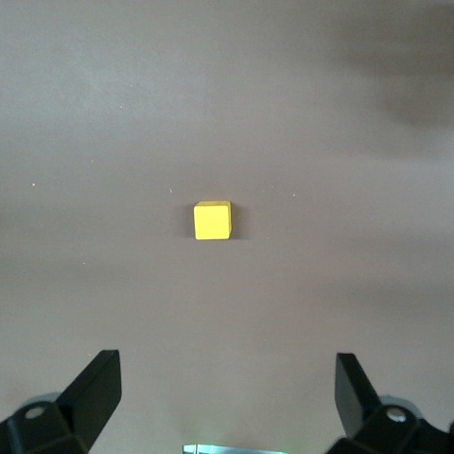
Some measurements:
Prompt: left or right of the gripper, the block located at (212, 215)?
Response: Left.

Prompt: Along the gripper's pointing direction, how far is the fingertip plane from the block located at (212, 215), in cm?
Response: 37.1cm.

